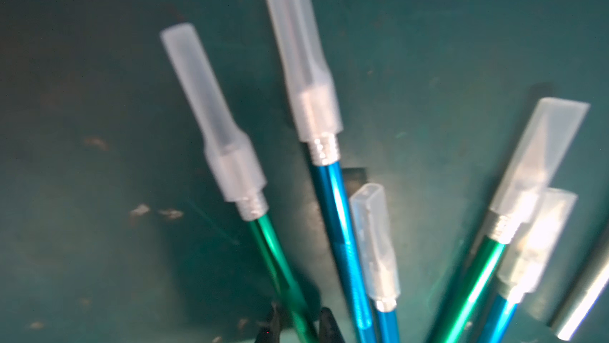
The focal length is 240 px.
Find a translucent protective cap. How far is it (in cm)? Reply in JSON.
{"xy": [311, 91], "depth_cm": 6.4}
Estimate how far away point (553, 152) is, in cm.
8.6
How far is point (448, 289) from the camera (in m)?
0.106
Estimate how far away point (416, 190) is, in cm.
8.7
